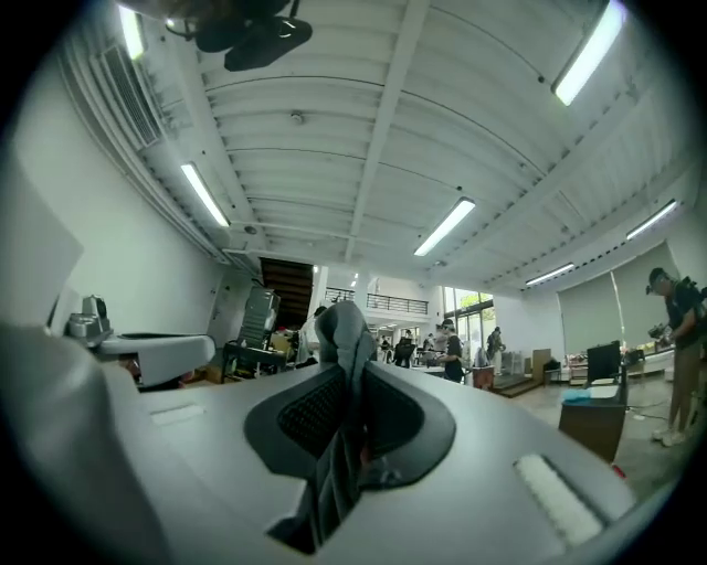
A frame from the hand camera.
Prompt: closest to cam between the spot at pixel (503,223) and the spot at pixel (499,348)?
Response: spot at pixel (503,223)

Prompt: Quick one: the spot at pixel (267,317) or the spot at pixel (429,183), which is farther out from the camera?
Response: spot at pixel (267,317)

Prompt: Need depth of the spot at pixel (483,162) from the camera. Use m. Roughly is fine. Digits only.
Response: 1.2

Prompt: What's the 3D distance the spot at pixel (414,223) to the spot at pixel (503,223) (m)? Roughly is fine. Digits only.
Response: 1.2

Prompt: depth from camera for the spot at pixel (286,263)
Use m. Roughly is fine. Digits only.
Response: 3.6

Prompt: Please determine how far apart the spot at pixel (286,263) and the spot at pixel (267,317) are. Use m. Roughly is fine. Digits only.
Response: 1.3

Prompt: Looking at this photo, what's the depth of the spot at pixel (414,223) (m)? Roughly is fine. Digits only.
Response: 2.2

